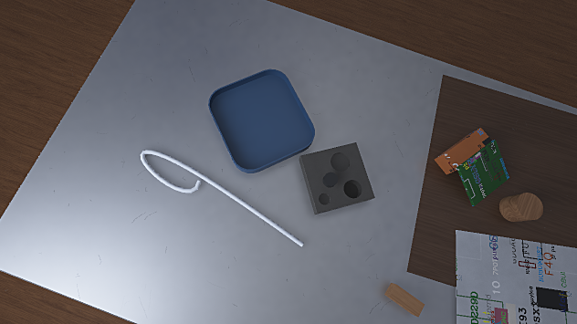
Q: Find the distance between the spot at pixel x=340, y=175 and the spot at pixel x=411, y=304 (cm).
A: 21 centimeters
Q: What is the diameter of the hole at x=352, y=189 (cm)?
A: 3 centimeters
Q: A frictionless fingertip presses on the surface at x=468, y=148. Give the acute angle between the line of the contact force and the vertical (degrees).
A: 0 deg
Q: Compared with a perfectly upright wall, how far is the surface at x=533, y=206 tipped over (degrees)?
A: 90 deg
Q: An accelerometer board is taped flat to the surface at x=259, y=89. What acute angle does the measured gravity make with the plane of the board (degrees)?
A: 90 deg
